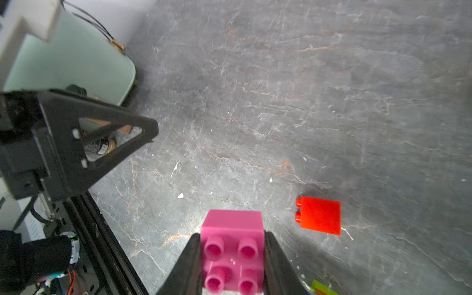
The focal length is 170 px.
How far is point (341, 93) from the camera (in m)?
0.227
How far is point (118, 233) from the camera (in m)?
0.296
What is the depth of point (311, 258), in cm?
19.7
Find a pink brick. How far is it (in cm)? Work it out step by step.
Pixel: (231, 232)
Edge pixels: (202, 251), (263, 252)
Span in pixels = √((263 - 202)² + (252 - 251)²) = 61 px
Physical span ≈ 2.9 cm
Depth = focal length × physical span / span in pixels = 170 × 2.9 / 61 = 8.1 cm
